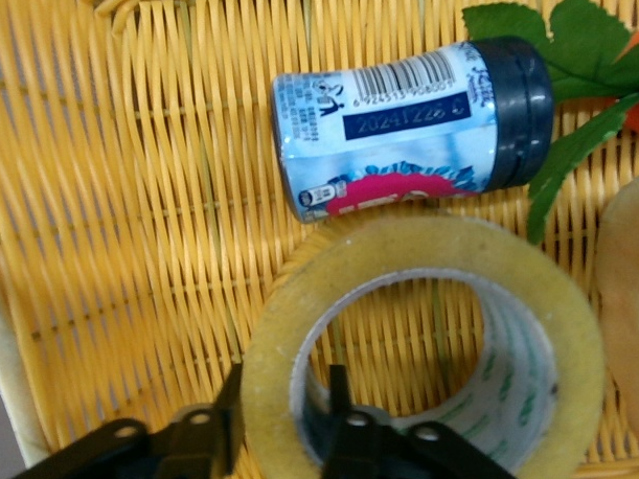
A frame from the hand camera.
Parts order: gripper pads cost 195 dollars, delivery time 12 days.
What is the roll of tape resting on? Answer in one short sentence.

The roll of tape is resting on a woven surface.

What is the depth value of the spot at pixel [479, 89]? No need to be exact.

Roughly 0.11 meters from the viewpoint.

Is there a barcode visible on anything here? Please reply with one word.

Yes

Give me the range from the camera to the spot at pixel [237, 252]. No need to be exact.

Looks like 0.16 meters.

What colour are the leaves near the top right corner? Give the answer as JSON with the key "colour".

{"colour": "green"}

Is the camera more than 0.4 meters away from the tape roll at [424, 346]? Reply YES or NO.

NO

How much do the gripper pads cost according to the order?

195 dollars

The spot at pixel [554, 424] or the spot at pixel [284, 206], which one's closer?

Pretty sure it's the spot at pixel [554, 424].

